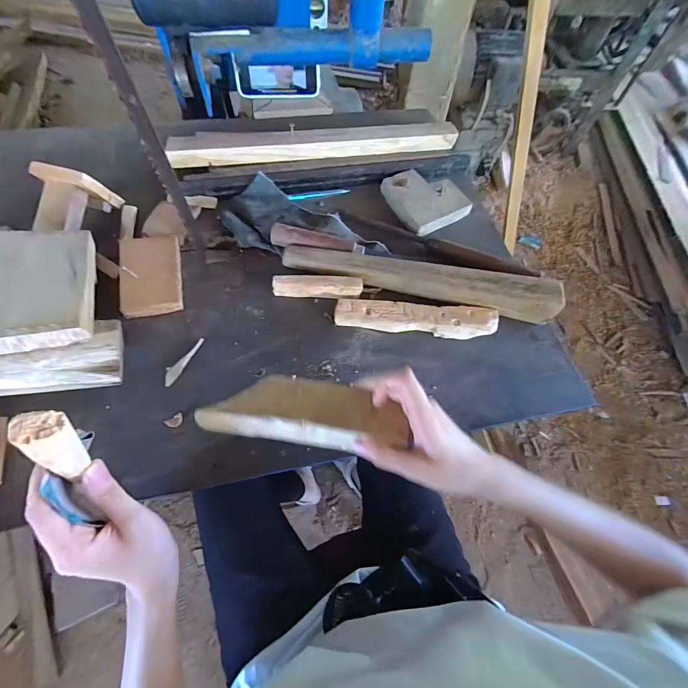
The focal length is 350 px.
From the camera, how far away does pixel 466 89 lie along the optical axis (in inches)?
49.70

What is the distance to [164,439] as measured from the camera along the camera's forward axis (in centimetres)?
36.8

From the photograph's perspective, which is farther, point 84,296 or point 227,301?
point 227,301

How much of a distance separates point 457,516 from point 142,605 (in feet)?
3.065

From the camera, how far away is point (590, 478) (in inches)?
44.62

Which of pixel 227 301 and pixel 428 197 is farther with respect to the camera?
pixel 428 197

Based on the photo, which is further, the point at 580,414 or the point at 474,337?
the point at 580,414

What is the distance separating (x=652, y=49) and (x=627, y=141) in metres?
0.360

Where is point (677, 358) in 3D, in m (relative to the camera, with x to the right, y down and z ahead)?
(1.314, 0.056, 1.375)

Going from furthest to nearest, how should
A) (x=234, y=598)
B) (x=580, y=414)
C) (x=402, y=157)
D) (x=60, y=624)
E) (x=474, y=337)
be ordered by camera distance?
1. (x=580, y=414)
2. (x=60, y=624)
3. (x=402, y=157)
4. (x=234, y=598)
5. (x=474, y=337)

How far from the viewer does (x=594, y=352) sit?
54.13 inches

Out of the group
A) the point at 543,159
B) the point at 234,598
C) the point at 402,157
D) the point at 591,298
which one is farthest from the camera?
the point at 543,159

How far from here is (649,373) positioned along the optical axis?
137.5 centimetres

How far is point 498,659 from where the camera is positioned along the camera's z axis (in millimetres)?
226

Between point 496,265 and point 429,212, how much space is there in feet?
0.422

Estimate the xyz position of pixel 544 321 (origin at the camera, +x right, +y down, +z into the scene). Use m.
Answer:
(0.269, -0.030, 0.467)

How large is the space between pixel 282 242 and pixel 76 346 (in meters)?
0.269

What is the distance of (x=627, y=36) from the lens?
1.568 meters

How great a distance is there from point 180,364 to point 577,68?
6.663ft

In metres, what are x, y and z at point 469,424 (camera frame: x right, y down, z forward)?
(0.150, 0.096, 0.416)

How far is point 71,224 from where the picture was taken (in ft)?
1.516

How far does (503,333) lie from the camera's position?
460 mm

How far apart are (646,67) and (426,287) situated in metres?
1.996
